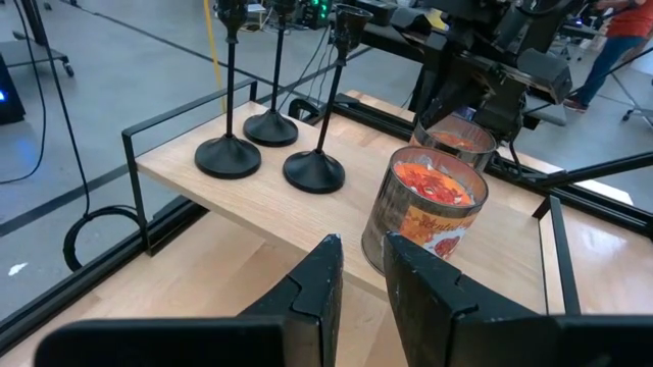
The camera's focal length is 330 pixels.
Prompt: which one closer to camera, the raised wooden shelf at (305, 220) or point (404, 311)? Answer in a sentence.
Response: It's point (404, 311).

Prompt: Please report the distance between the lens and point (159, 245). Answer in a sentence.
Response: It's roughly 0.427 m from the lens.

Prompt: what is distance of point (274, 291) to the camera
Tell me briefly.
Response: Somewhere near 0.067 m.

